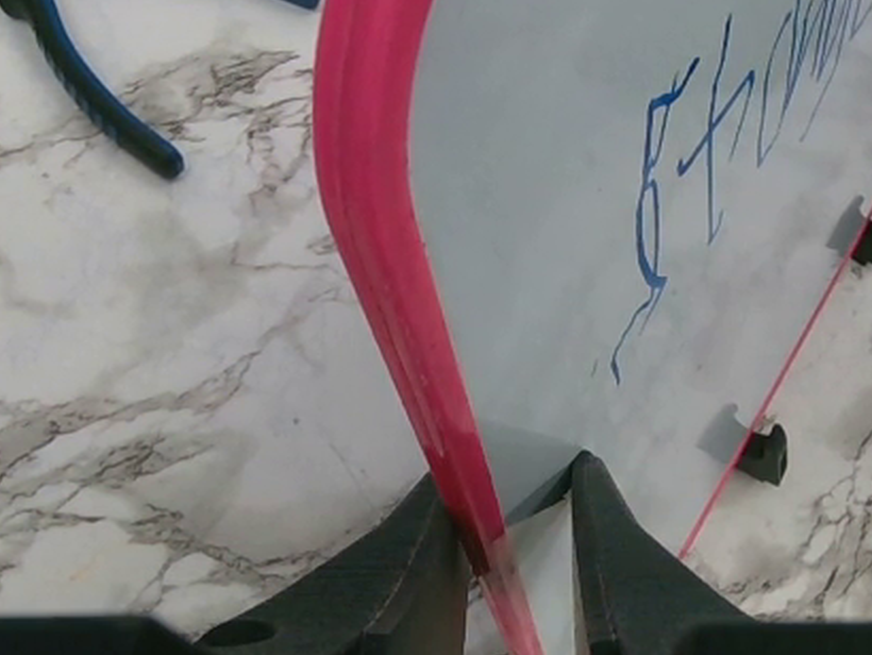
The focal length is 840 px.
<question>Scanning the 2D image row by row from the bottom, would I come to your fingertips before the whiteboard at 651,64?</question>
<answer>Yes.</answer>
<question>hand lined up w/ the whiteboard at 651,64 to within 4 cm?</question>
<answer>No</answer>
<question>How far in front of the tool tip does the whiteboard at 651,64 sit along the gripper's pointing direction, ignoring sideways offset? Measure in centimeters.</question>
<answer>The forward distance from the fingertips along the gripper's pointing direction to the whiteboard at 651,64 is 1.0 cm.</answer>
